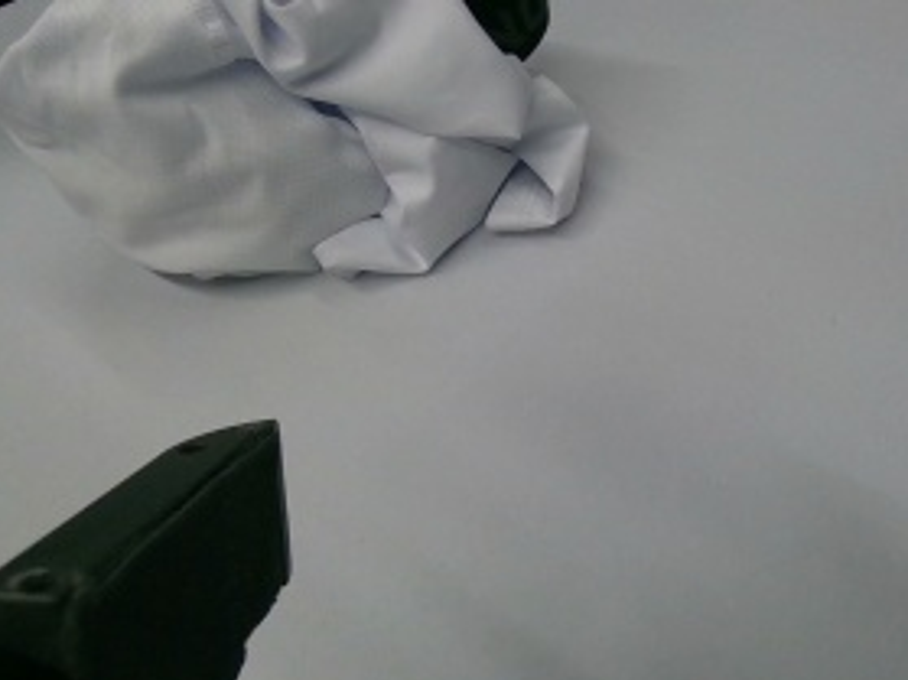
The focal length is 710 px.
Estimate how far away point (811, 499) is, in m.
0.167
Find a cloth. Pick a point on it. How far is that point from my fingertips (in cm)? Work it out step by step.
Where the fingertips would meet: at (614, 431), depth ≈ 11.2 cm
Cloth: at (291, 138), depth ≈ 22.0 cm
Ahead = object depth − fingertip depth = 22.0 − 11.2 = 10.8 cm
Right of the fingertips ≈ -9.2 cm
Down from the fingertips ≈ -8.5 cm
Straight-line distance = √(ahead² + right² + down²) = √(10.8² + (-9.2)² + (-8.5)²) = 16.5 cm
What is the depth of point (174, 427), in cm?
21.1
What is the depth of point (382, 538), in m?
0.177
